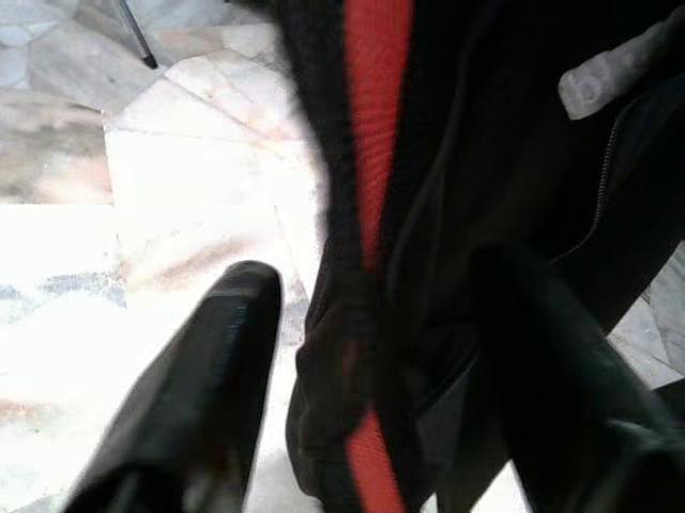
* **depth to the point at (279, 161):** 103.1 centimeters
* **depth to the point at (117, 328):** 73.3 centimeters
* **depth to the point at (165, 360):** 6.6 centimeters
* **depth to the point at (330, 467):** 7.9 centimeters
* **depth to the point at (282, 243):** 90.5 centimeters
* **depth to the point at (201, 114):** 105.9 centimeters
